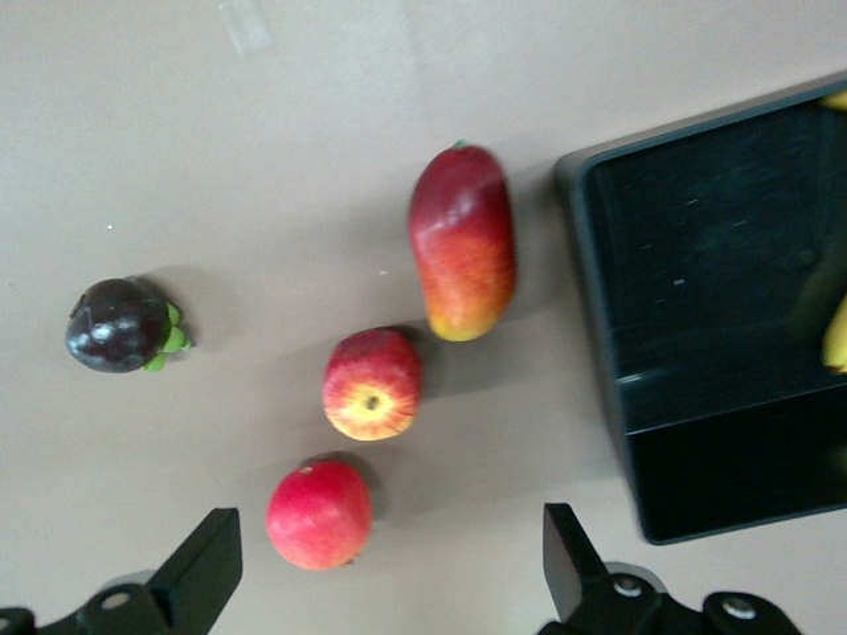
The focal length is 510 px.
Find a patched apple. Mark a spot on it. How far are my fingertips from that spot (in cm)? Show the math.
Where the fingertips would meet: pixel (395, 517), depth ≈ 16.4 cm
Patched apple: pixel (372, 384), depth ≈ 32.0 cm
Forward = object depth - fingertip depth = 32.0 - 16.4 = 15.6 cm
Right of the fingertips ≈ -2.4 cm
Down from the fingertips ≈ -2.4 cm
Distance = √(forward² + right² + down²) = √(15.6² + (-2.4)² + (-2.4)²) = 16.0 cm
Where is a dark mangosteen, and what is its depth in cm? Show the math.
Pixel: (121, 326)
Edges: (128, 278), (128, 372)
Size in pixels = 372 - 278 = 94 px
Physical size ≈ 6.2 cm
Distance = focal length × physical size / size in pixels = 510 × 6.2 / 94 = 33.6 cm
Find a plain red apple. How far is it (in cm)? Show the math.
Pixel: (318, 512)
Edges: (266, 529), (371, 502)
Size in pixels = √((371 - 266)² + (529 - 502)²) = 108 px
Physical size ≈ 7.9 cm
Distance = focal length × physical size / size in pixels = 510 × 7.9 / 108 = 37.3 cm
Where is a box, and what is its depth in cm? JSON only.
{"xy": [721, 318], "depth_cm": 36.1}
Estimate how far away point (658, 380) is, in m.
0.38
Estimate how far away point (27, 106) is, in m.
0.32
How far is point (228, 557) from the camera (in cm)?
14.2
